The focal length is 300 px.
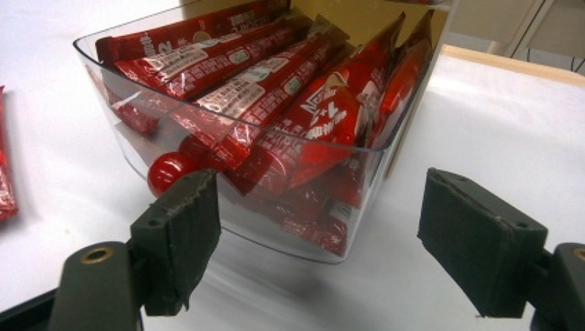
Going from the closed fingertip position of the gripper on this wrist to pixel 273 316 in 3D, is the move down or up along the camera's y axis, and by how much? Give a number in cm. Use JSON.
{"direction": "down", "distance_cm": 5.7}

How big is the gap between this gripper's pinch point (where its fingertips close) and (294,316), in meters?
0.059

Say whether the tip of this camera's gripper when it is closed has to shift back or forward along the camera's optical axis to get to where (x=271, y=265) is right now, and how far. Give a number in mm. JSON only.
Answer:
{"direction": "forward", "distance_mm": 29}

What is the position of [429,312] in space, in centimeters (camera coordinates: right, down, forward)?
(6.0, 6.4, 13.0)

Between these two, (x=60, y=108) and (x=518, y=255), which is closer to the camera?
(x=518, y=255)

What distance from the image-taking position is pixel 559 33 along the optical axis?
1123mm

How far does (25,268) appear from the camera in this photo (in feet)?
0.440

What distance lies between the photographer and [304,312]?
12.7 centimetres

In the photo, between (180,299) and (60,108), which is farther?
(60,108)

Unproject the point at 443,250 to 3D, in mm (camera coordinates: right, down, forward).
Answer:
(42, 24, 83)

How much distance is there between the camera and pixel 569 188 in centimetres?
19.0

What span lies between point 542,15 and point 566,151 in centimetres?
128.2

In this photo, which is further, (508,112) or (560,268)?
(508,112)

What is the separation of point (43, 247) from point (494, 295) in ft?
0.591

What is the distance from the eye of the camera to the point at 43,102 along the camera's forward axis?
8.87 inches

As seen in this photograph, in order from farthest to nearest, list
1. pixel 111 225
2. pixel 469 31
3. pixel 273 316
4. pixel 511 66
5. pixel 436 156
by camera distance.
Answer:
pixel 469 31, pixel 511 66, pixel 436 156, pixel 111 225, pixel 273 316

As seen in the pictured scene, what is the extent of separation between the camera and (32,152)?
18.7cm

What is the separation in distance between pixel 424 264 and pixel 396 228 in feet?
0.073

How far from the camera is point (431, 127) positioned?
22.9 centimetres

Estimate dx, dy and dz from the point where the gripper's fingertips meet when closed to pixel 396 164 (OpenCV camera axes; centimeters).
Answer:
(6.0, -0.7, 8.4)

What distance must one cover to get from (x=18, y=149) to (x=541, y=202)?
0.325m

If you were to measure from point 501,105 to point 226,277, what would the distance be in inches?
10.41

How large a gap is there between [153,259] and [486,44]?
5.388 ft

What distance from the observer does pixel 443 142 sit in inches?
8.49

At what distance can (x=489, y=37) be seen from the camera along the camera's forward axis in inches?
49.56

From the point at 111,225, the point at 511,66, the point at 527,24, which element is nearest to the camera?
the point at 111,225

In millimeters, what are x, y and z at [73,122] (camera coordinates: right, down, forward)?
(-154, -31, 210)
